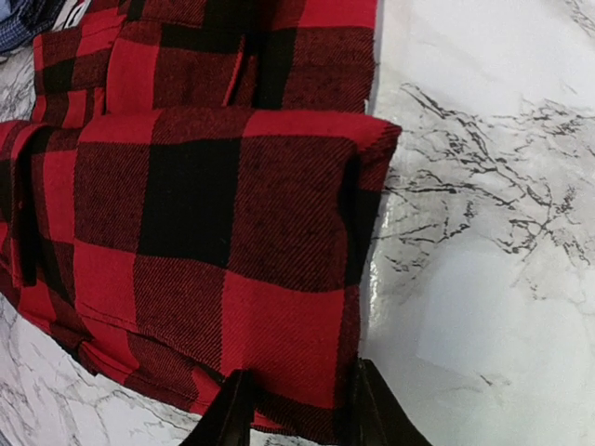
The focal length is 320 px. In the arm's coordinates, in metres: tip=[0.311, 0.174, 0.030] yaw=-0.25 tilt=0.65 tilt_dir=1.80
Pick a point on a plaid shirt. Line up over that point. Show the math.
Plaid shirt: at (192, 176)
Where the gripper would land: (293, 382)
Gap right in the picture ≈ -0.026 m
Gap up in the picture ≈ 0.066 m
Picture right, in the arm's axes = (cos(yaw), sin(yaw)) = (cos(-0.25), sin(-0.25)) = (0.969, -0.247)
Picture up, in the arm's axes = (-sin(yaw), cos(yaw)) = (0.247, 0.969)
Move = gap right * picture right + gap up * picture up = -0.026 * (0.969, -0.247) + 0.066 * (0.247, 0.969) = (-0.009, 0.070) m
New position = tip + move = (0.311, 0.174) + (-0.009, 0.070) = (0.302, 0.244) m
Distance to move = sqrt((-0.009)^2 + 0.070^2) = 0.071 m
Lined up already (within 0.02 m)? 0.071 >= 0.02, so no
